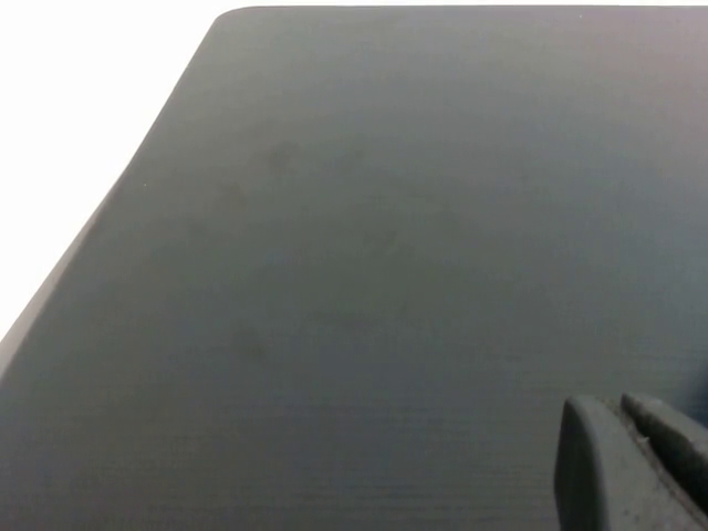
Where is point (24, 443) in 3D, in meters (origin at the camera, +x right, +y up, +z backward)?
(-0.110, -0.057, -0.226)

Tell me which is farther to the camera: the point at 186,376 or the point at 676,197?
the point at 676,197

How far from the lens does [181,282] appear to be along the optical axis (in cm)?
28.9

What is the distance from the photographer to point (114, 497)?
20.9 cm

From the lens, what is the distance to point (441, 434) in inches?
8.79

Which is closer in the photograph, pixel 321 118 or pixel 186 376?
pixel 186 376

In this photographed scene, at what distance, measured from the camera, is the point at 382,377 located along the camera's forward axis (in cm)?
24.3

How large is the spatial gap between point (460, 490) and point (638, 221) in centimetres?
17.1

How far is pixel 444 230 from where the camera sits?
0.312 metres

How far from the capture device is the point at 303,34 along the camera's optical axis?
51.7 centimetres

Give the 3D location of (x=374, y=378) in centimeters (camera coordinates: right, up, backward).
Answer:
(0.7, -3.9, -24.3)

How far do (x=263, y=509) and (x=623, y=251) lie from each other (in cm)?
18.9

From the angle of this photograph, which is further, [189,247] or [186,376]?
[189,247]

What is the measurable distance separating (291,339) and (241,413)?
1.51 inches

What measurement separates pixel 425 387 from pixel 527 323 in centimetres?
5.3

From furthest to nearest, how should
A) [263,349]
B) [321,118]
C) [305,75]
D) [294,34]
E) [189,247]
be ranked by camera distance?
1. [294,34]
2. [305,75]
3. [321,118]
4. [189,247]
5. [263,349]

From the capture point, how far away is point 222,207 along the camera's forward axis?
33.4 cm

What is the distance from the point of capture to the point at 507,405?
0.231m

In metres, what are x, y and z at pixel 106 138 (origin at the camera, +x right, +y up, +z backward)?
(-0.145, 0.077, -0.393)

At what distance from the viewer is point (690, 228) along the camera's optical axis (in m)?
0.308

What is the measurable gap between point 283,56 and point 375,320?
0.283 metres

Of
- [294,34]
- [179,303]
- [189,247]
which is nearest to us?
[179,303]

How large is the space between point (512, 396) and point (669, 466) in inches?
5.65
